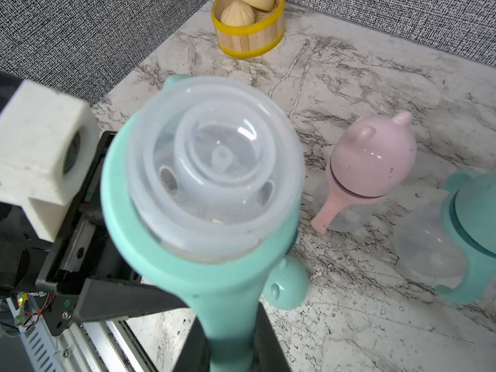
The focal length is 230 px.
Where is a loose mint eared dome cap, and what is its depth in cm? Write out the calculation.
Pixel: (284, 286)
Edge pixels: (272, 305), (303, 266)
Size in pixels = sqrt((303 - 272)^2 + (305 - 266)^2) = 50 px
Physical size ≈ 6.2 cm
Distance from the camera = focal length * physical size / size in pixels = 230 * 6.2 / 50 = 28.5 cm
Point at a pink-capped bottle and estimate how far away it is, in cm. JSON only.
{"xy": [374, 157], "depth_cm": 19.8}
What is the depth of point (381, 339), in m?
0.290
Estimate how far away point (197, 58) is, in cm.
57.3
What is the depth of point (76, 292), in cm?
13.8
